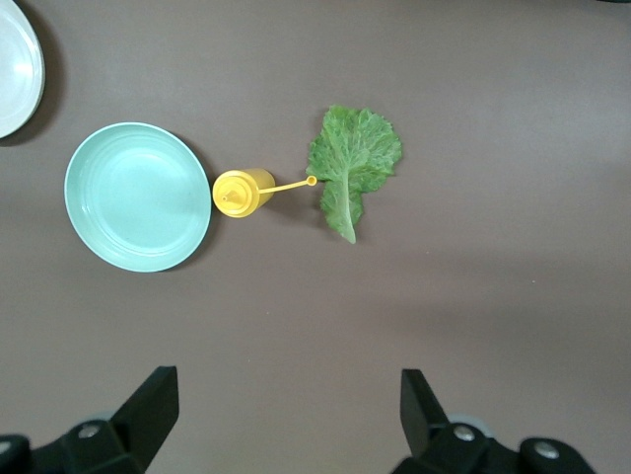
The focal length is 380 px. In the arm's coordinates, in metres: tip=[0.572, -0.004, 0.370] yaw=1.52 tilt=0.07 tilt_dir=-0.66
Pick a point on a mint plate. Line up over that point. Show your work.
Mint plate: pixel (137, 196)
Where the gripper would land: (318, 234)
Error right in the picture ≈ -0.248 m
Error up in the picture ≈ 0.056 m
Picture right, in the arm's axes = (cos(yaw), sin(yaw)) = (cos(1.52), sin(1.52)) = (0.051, 0.999)
Picture up, in the arm's axes = (-sin(yaw), cos(yaw)) = (-0.999, 0.051)
Move = error right · picture right + error up · picture up = -0.248 · (0.051, 0.999) + 0.056 · (-0.999, 0.051) = (-0.069, -0.245) m
Goal = tip + move = (0.572, -0.004) + (-0.069, -0.245) = (0.503, -0.249) m
Distance to move = √((-0.069)² + (-0.245)²) = 0.255 m
Lined up before moving (within 0.02 m)? 0.255 ≥ 0.02, so no
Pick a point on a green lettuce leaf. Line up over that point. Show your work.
Green lettuce leaf: pixel (353, 162)
Where the gripper would land: (318, 234)
Error right in the picture ≈ 0.046 m
Error up in the picture ≈ 0.097 m
Picture right, in the arm's axes = (cos(yaw), sin(yaw)) = (cos(1.52), sin(1.52)) = (0.051, 0.999)
Picture up, in the arm's axes = (-sin(yaw), cos(yaw)) = (-0.999, 0.051)
Move = error right · picture right + error up · picture up = 0.046 · (0.051, 0.999) + 0.097 · (-0.999, 0.051) = (-0.095, 0.051) m
Goal = tip + move = (0.572, -0.004) + (-0.095, 0.051) = (0.477, 0.047) m
Distance to move = √((-0.095)² + 0.051²) = 0.108 m
Lined up before moving (within 0.02 m)? 0.108 ≥ 0.02, so no
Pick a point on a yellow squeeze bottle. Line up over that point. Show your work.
Yellow squeeze bottle: pixel (240, 192)
Where the gripper would land: (318, 234)
Error right in the picture ≈ -0.071 m
Error up in the picture ≈ 0.068 m
Picture right, in the arm's axes = (cos(yaw), sin(yaw)) = (cos(1.52), sin(1.52)) = (0.051, 0.999)
Picture up, in the arm's axes = (-sin(yaw), cos(yaw)) = (-0.999, 0.051)
Move = error right · picture right + error up · picture up = -0.071 · (0.051, 0.999) + 0.068 · (-0.999, 0.051) = (-0.072, -0.067) m
Goal = tip + move = (0.572, -0.004) + (-0.072, -0.067) = (0.500, -0.071) m
Distance to move = √((-0.072)² + (-0.067)²) = 0.098 m
Lined up before moving (within 0.02 m)? 0.098 ≥ 0.02, so no
